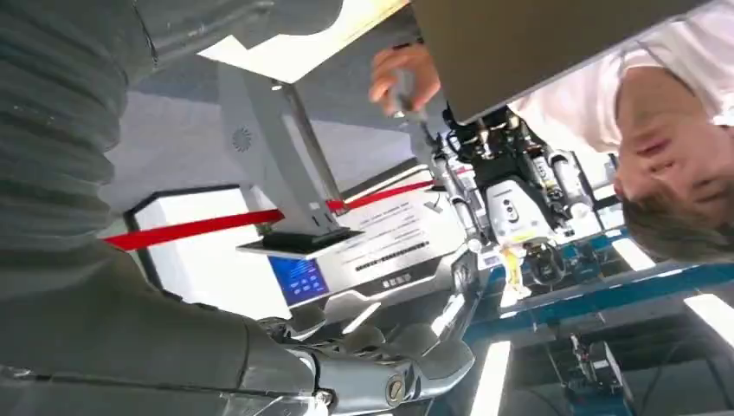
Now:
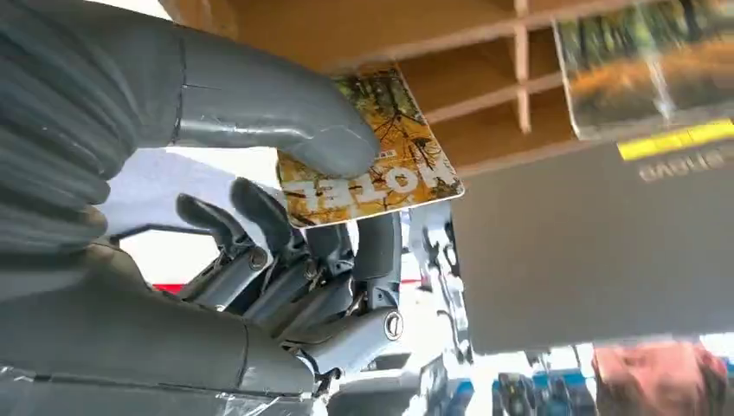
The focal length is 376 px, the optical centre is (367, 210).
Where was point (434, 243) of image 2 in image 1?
[436, 138]
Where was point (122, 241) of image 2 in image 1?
[136, 215]
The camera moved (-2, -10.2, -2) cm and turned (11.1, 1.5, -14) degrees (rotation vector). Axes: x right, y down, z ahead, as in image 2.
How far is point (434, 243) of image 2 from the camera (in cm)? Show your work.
Match in image 1: (436, 138)
Lens distortion: small
Corrected for the turn = (436, 138) rotated by (-11.1, -1.5, 14) degrees = (431, 228)
Disparity in y = 228 - 243 = -15 px
Pixels from centre = 228 - 210 = 18 px
Depth = (focal length × move down - pixels from centre × move ahead) / disparity = (376 × (-10.2) - 18 × (-2)) / (-15) = (-3835.2 - (-36)) / (-15) = -3799.2 / (-15) = 253.3 cm
